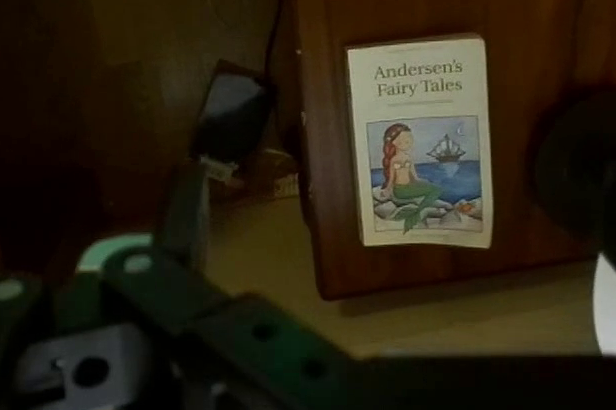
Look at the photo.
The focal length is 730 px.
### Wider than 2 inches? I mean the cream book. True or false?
True

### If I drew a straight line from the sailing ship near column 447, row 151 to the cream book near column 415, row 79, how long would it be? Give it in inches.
Straight line: 3.0 inches.

